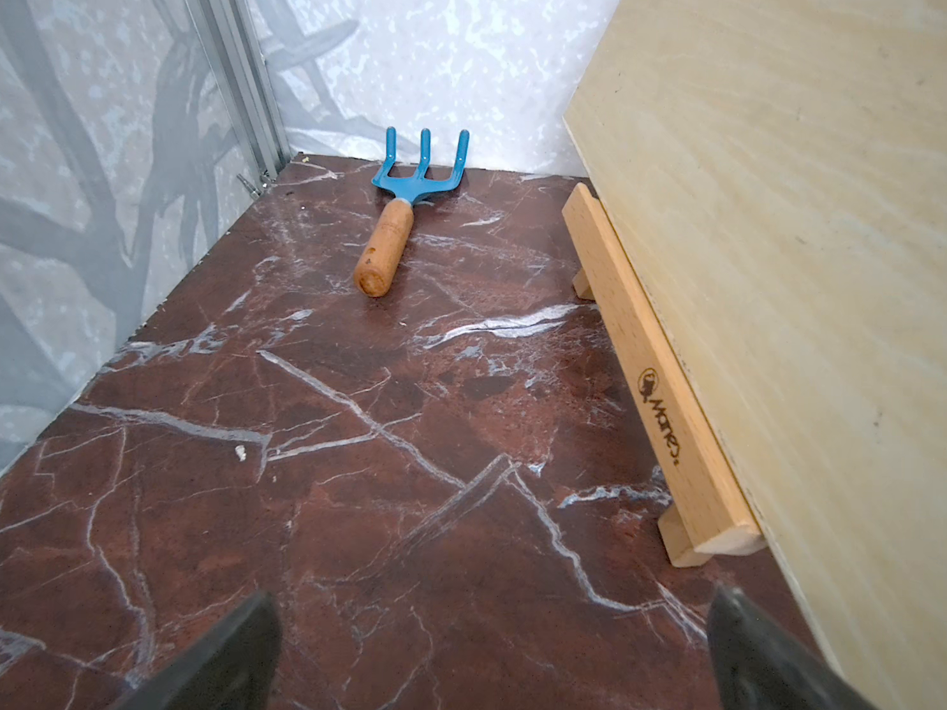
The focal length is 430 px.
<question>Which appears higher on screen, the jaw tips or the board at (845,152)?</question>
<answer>the board at (845,152)</answer>
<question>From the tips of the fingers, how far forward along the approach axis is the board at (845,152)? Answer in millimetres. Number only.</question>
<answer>80</answer>
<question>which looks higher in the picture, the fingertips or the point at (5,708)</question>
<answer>the fingertips</answer>
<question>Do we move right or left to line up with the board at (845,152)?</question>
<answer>right</answer>
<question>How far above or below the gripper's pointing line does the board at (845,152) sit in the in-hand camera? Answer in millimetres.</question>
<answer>up: 84</answer>
